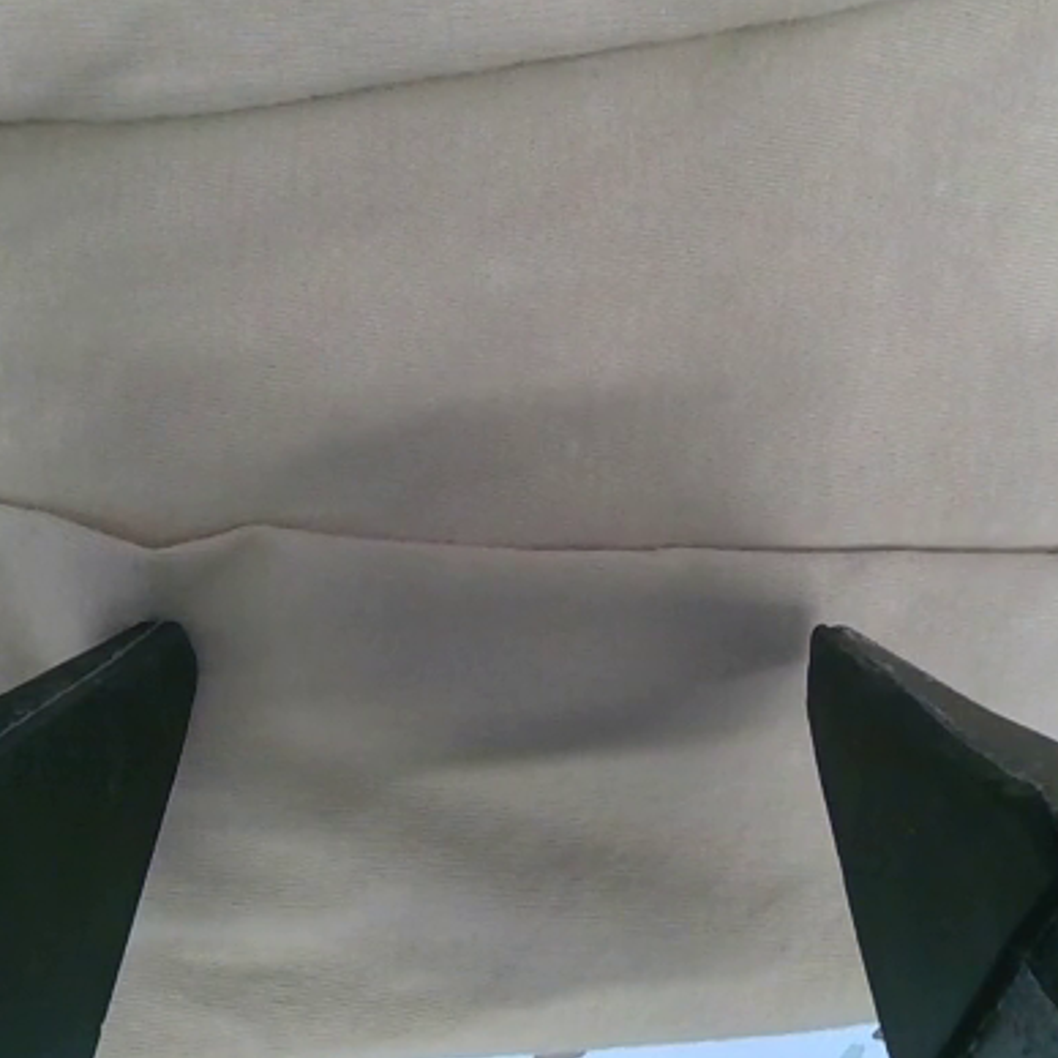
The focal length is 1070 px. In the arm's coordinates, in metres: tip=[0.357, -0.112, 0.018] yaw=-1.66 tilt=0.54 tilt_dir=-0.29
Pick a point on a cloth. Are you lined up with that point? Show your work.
Cloth: at (953, 314)
Spot straight below the gripper: (491, 622)
Offset right in the picture ≈ 0.066 m
Offset up in the picture ≈ 0.044 m
Picture right, in the arm's axes = (cos(yaw), sin(yaw)) = (cos(-1.66), sin(-1.66)) = (-0.089, -0.996)
Picture up, in the arm's axes = (-sin(yaw), cos(yaw)) = (0.996, -0.089)
Move = offset right × picture right + offset up × picture up = 0.066 × (-0.089, -0.996) + 0.044 × (0.996, -0.089) = (0.038, -0.070) m
Goal = tip + move = (0.357, -0.112) + (0.038, -0.070) = (0.395, -0.182) m
Length of the move = √(0.038² + (-0.070)²) = 0.080 m
Lined up (within 0.02 m)? 0.080 ≥ 0.02, so no
